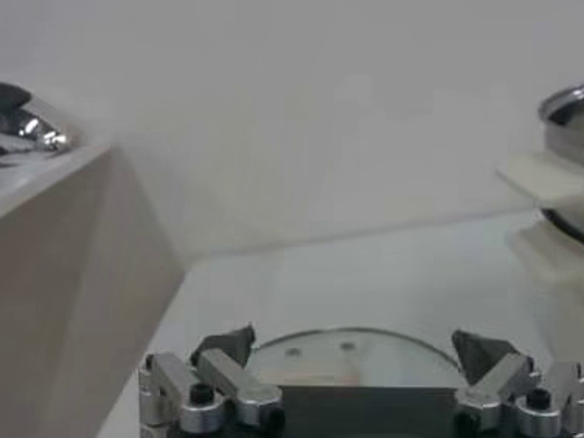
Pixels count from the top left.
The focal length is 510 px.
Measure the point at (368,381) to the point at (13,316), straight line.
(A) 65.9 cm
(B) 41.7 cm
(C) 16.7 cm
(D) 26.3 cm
(A) 65.9 cm
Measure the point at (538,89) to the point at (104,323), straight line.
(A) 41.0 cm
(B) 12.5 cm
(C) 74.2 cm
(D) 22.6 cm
(C) 74.2 cm
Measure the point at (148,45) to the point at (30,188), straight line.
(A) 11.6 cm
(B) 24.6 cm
(B) 24.6 cm
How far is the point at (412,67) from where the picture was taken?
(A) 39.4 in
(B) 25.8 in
(B) 25.8 in
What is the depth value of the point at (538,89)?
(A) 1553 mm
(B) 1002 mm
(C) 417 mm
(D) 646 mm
(D) 646 mm
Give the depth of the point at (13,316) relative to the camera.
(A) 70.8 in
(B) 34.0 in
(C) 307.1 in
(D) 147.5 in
(B) 34.0 in
